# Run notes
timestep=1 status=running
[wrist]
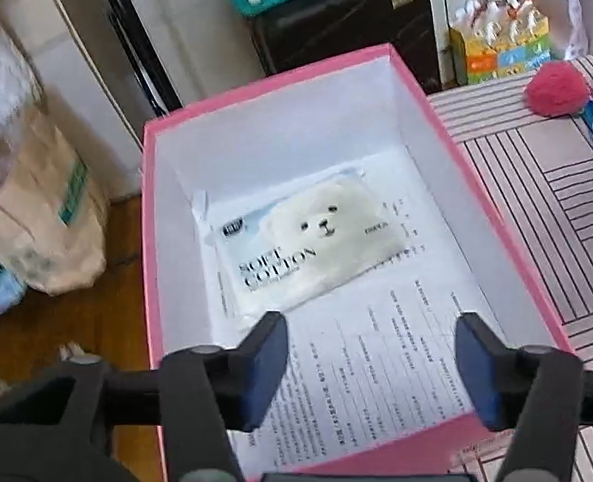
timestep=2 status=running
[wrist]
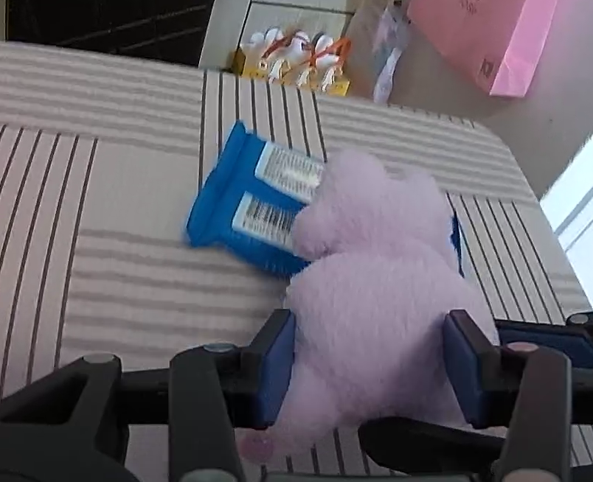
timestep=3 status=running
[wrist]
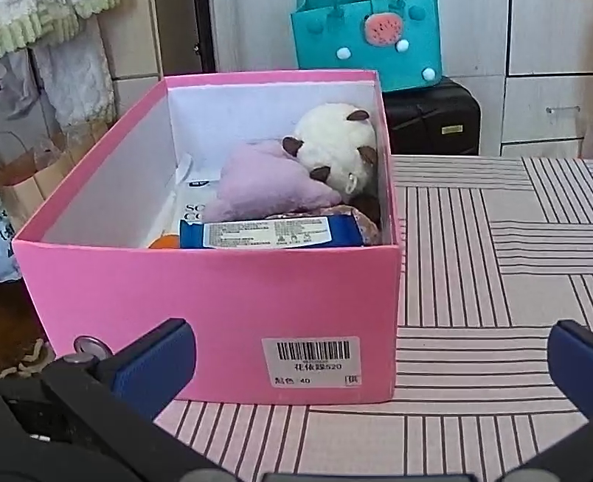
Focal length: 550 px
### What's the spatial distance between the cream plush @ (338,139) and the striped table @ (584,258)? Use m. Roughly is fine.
0.22 m

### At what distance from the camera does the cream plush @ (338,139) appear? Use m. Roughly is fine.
0.45 m

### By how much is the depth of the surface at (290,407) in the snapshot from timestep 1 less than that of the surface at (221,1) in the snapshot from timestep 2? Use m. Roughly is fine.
0.72 m

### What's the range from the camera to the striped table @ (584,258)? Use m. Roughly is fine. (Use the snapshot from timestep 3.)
0.40 m

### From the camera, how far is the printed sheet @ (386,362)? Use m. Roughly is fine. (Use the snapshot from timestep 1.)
0.36 m

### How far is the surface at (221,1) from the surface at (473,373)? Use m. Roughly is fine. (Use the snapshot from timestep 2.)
1.12 m

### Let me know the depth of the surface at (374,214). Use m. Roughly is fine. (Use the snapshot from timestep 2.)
0.19 m

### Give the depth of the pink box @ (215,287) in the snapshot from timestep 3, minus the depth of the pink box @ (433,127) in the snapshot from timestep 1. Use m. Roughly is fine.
-0.09 m

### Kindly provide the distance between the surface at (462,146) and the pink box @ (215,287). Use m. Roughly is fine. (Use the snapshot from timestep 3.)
0.96 m

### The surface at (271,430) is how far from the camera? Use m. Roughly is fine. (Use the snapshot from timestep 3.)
0.29 m

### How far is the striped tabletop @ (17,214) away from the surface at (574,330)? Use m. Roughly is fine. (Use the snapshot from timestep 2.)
0.23 m

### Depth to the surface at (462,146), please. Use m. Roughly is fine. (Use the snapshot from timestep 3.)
1.11 m

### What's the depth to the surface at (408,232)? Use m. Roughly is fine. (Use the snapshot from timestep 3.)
0.45 m

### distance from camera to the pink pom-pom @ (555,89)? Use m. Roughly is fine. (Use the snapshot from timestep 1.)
0.43 m

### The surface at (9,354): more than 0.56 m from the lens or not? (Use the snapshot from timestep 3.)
yes

